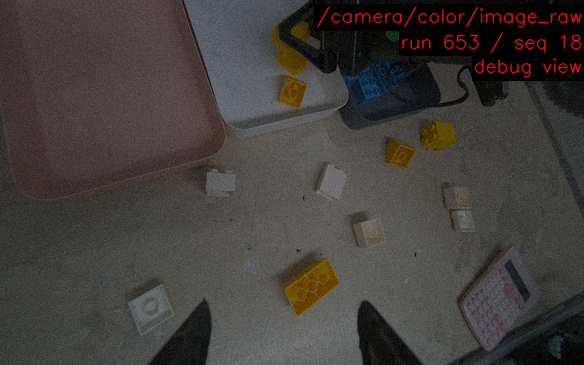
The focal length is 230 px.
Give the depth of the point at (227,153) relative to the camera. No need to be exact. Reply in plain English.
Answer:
Close to 296 mm.
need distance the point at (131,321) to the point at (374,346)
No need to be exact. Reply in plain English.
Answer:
Around 249 mm.
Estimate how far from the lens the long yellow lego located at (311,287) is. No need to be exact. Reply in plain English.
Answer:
Its depth is about 275 mm.
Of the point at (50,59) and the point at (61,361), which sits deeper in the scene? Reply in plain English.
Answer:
The point at (50,59), it's more distant.
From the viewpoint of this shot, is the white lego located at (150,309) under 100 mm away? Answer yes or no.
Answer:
no
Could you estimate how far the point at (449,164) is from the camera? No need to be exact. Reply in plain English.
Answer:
428 mm or so.
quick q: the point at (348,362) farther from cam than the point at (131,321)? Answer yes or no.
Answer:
yes
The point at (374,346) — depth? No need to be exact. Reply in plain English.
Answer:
Its depth is about 81 mm.
